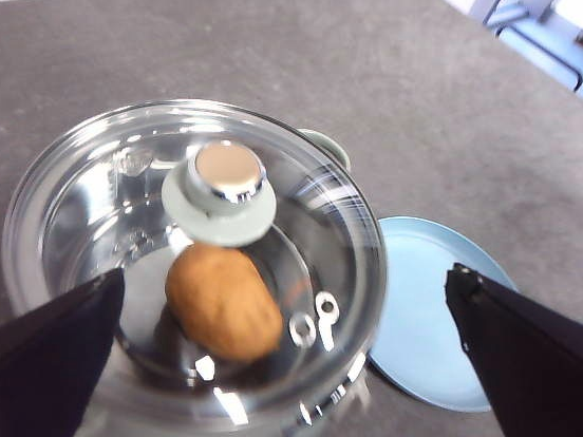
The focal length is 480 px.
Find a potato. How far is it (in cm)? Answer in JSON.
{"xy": [224, 307], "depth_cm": 31.8}
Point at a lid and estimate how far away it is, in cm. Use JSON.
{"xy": [88, 215], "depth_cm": 34.3}
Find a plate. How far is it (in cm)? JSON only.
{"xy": [417, 352], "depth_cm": 44.3}
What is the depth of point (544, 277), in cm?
55.5
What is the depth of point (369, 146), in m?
0.631
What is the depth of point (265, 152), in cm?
40.1
